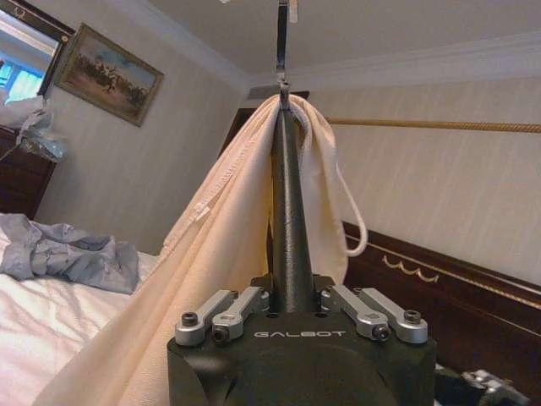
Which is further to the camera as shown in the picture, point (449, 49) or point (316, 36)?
point (316, 36)

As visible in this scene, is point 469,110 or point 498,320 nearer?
point 498,320

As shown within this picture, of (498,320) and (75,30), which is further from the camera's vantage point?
(75,30)

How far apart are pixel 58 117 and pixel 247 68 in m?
2.028

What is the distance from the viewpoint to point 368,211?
2292mm

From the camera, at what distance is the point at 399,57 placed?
2.483 metres

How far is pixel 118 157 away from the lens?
3.414 metres

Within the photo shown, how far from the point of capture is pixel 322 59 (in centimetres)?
301.0

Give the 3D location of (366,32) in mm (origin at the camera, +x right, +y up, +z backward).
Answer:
(695, 1270, -2403)

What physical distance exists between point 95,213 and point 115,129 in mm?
877

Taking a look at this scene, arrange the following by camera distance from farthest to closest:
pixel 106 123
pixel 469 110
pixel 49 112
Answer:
pixel 106 123, pixel 49 112, pixel 469 110

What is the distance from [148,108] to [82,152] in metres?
0.789

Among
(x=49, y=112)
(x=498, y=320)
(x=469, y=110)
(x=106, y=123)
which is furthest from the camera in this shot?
(x=106, y=123)

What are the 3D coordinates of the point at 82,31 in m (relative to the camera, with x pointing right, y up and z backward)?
(-1.704, 1.588, -2.985)

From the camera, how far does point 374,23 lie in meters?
2.268

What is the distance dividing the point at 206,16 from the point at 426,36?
6.356 ft

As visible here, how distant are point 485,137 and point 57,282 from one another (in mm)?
2179

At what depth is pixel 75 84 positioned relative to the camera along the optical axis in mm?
3045

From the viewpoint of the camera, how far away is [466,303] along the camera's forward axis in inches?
65.54

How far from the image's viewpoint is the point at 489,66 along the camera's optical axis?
201.2 centimetres

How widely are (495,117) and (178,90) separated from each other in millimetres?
2979

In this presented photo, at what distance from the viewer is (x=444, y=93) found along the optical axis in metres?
2.176

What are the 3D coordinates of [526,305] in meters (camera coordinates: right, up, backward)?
(1.153, -0.445, -1.485)
